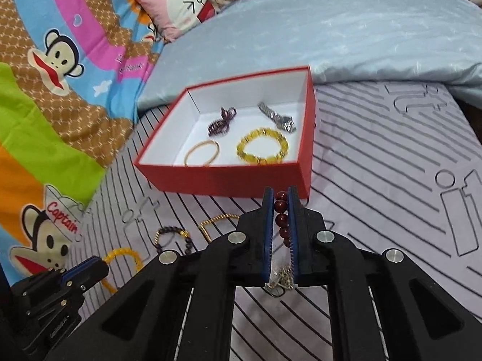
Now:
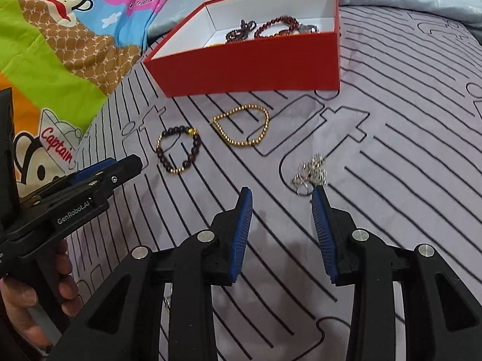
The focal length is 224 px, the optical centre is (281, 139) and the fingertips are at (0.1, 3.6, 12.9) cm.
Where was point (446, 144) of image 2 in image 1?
[403, 248]
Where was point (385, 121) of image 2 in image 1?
[348, 231]
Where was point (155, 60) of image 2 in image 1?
[143, 165]
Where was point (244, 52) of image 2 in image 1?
[223, 174]
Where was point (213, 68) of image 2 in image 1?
[196, 180]
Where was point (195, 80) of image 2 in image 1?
[182, 185]
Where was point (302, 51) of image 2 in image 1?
[272, 175]
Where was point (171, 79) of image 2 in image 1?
[161, 181]
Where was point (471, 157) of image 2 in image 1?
[428, 257]
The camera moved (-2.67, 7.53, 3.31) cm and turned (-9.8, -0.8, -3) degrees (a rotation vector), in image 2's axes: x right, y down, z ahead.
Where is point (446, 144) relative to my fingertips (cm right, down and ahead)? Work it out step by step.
Same point in image 1: (403, 248)
Lens distortion: too large to triangulate
Depth ~ 15.3 cm
Right of the camera ~ 14.2 cm
Down from the camera ~ 0.5 cm
Offset = (right, down, depth) - fingertips = (14.2, 0.5, 15.3) - (0.1, 3.6, 12.9) = (14.1, -3.1, 2.4) cm
Is that point where the fingertips would close? no
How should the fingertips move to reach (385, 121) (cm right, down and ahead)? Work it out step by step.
Same point in image 1: (348, 231)
Lens distortion: too large to triangulate
Depth ~ 18.2 cm
Right of the camera ~ 9.2 cm
Down from the camera ~ -1.5 cm
Offset = (right, down, depth) - fingertips = (9.2, -1.5, 18.2) - (0.1, 3.6, 12.9) = (9.1, -5.1, 5.3) cm
Is that point where the fingertips would close? no
